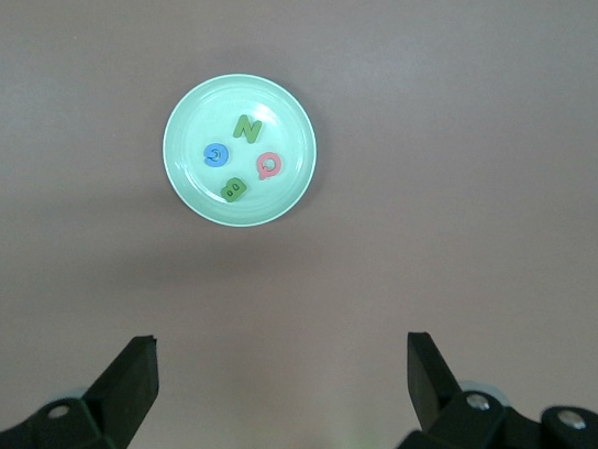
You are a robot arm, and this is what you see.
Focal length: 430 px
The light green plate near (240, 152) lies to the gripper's left.
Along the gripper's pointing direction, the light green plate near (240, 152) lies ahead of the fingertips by 42 centimetres.
